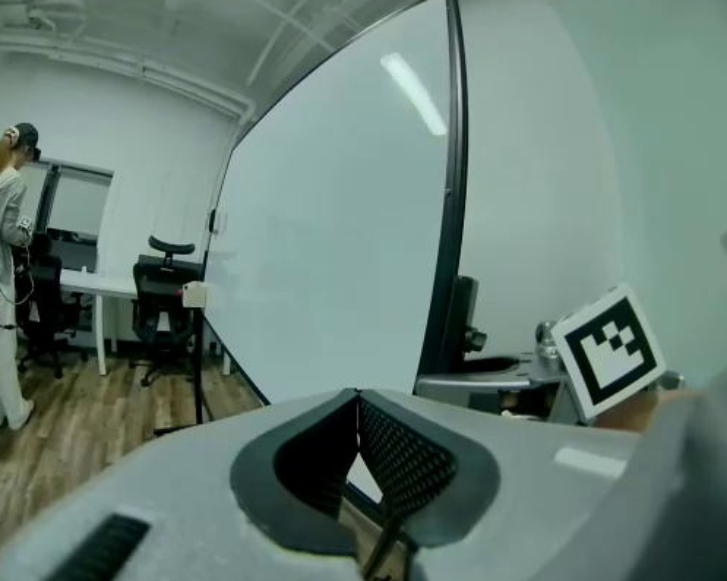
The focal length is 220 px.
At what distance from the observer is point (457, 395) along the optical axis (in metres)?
0.17

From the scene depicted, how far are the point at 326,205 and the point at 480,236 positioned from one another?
1.823 feet

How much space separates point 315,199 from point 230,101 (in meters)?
2.92

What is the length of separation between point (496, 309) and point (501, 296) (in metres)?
0.04

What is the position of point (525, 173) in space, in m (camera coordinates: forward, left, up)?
(0.567, -0.524, 0.372)

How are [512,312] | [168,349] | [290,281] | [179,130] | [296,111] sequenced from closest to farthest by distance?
[290,281] → [296,111] → [512,312] → [168,349] → [179,130]

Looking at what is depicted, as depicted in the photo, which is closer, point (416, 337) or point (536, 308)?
point (416, 337)

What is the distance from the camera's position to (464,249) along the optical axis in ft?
2.31

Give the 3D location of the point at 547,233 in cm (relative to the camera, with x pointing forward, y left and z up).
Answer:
(52.5, -53.6, 16.2)

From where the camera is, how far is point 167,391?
132.6 cm

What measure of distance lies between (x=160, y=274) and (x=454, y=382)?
6.380 feet

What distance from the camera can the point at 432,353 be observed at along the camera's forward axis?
21.1cm

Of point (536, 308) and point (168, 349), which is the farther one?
point (168, 349)

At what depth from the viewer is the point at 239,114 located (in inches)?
79.53

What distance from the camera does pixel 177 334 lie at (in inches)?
57.37

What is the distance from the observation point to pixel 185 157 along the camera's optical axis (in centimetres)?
182.8

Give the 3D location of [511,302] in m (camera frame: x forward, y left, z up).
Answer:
(0.589, -0.438, -0.037)

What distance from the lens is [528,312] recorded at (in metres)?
0.55

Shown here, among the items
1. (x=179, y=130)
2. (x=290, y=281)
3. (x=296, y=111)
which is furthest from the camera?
(x=179, y=130)

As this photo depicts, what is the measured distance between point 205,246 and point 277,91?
2423mm

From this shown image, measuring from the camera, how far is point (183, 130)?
173.0cm

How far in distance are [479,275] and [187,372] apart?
235.9 centimetres

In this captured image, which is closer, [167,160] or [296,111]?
[296,111]
